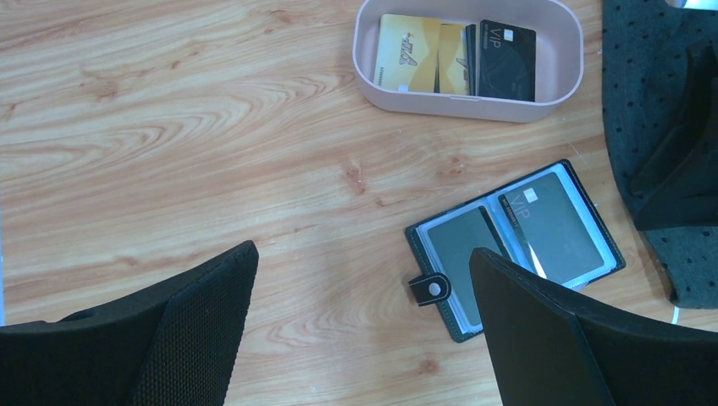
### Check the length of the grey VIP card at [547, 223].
84 mm

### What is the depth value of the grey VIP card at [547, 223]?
300 mm

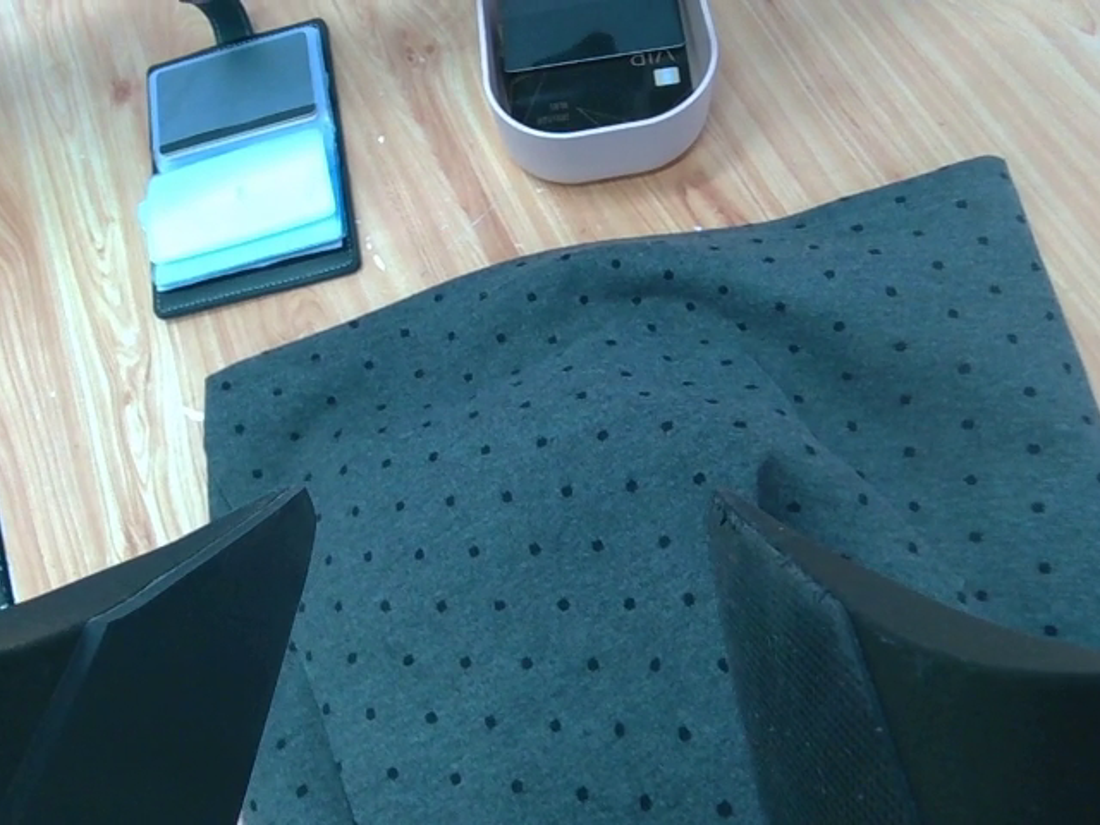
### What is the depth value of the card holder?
354 mm

